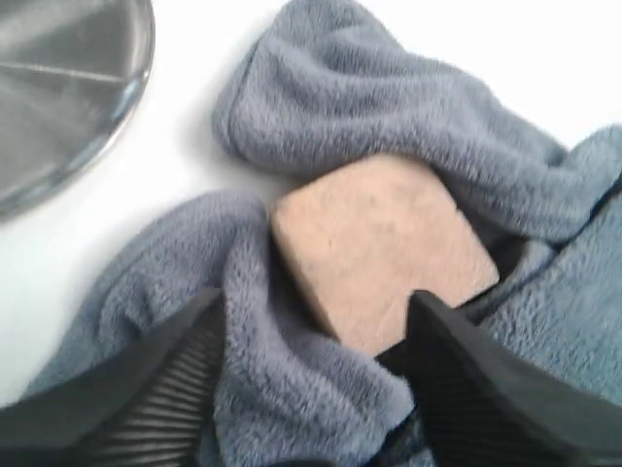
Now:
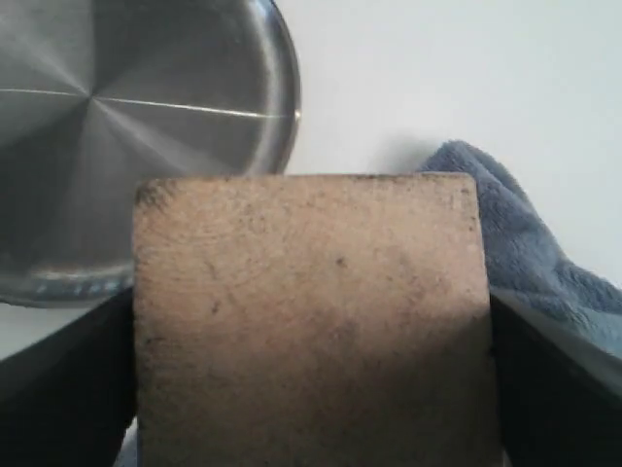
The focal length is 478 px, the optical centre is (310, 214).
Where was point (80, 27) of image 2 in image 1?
out of view
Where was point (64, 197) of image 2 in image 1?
out of view
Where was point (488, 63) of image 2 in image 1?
out of view
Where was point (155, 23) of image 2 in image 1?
out of view
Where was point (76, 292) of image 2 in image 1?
out of view
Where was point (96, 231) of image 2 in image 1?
out of view
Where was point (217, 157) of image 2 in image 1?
[83, 77]
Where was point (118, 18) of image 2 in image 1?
out of view
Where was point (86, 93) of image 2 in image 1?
out of view
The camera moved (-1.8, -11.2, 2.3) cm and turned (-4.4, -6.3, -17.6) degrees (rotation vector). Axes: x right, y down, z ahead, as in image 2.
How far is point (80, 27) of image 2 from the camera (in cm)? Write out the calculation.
In image 1: out of view, so can't triangulate
Estimated depth ≈ 30.3 cm
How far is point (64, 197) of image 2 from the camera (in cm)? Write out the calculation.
In image 1: out of view, so can't triangulate
Estimated depth ≈ 28.1 cm
